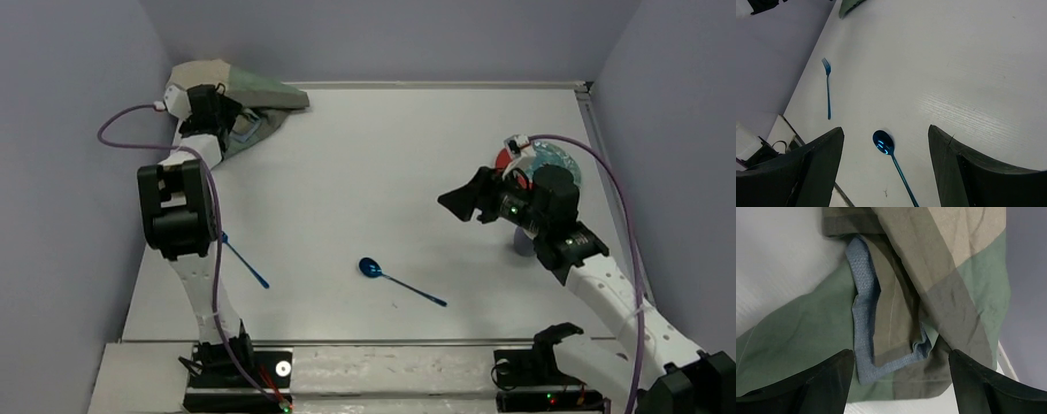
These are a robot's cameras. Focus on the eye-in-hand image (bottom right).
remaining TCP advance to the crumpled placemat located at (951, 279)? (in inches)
In the pointing direction, the distance still to close between the jaws and the crumpled placemat located at (951, 279) is 2.8 inches.
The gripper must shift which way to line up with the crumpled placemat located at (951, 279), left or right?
Aligning the TCP with the crumpled placemat located at (951, 279) requires a shift to the right.
